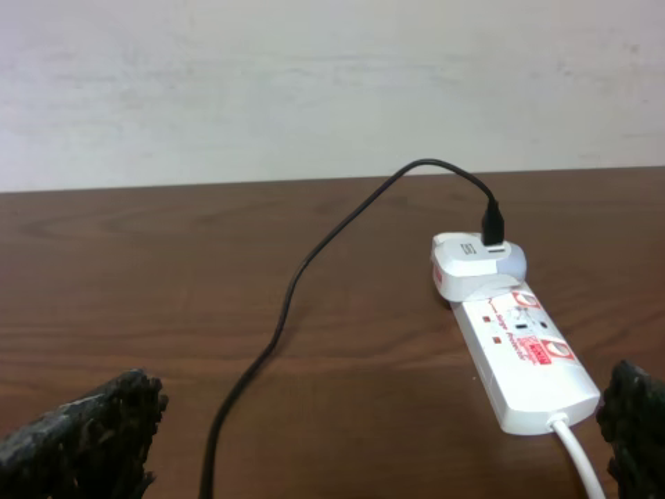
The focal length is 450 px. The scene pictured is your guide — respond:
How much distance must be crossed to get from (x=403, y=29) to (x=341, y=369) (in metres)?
0.41

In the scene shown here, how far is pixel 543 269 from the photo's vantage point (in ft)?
1.37

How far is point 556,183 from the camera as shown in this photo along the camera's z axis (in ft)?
1.92

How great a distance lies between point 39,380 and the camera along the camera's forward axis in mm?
338

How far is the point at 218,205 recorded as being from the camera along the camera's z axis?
1.863 ft

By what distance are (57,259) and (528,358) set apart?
0.45m

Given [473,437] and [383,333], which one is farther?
[383,333]

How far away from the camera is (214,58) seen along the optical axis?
1.783 feet

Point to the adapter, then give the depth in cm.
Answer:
[474,264], 33.5 cm

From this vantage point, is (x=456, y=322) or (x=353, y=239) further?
(x=353, y=239)

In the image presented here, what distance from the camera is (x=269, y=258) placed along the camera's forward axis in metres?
0.46

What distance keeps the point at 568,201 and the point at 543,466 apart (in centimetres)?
38.5

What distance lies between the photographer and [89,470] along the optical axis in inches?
3.04

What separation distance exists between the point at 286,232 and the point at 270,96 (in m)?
0.18

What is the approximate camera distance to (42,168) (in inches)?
24.00

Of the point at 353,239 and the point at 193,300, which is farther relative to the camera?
the point at 353,239

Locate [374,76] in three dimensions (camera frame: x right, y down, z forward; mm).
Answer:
(54, -215, 556)

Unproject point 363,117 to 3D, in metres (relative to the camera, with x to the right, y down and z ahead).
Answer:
(0.042, -0.172, 0.582)
